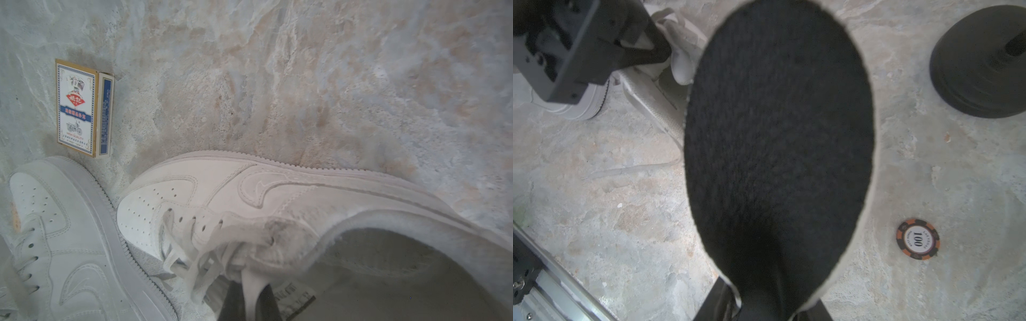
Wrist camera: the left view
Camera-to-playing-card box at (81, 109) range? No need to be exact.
That's 7 inches.

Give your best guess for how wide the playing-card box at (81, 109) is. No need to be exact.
2 inches

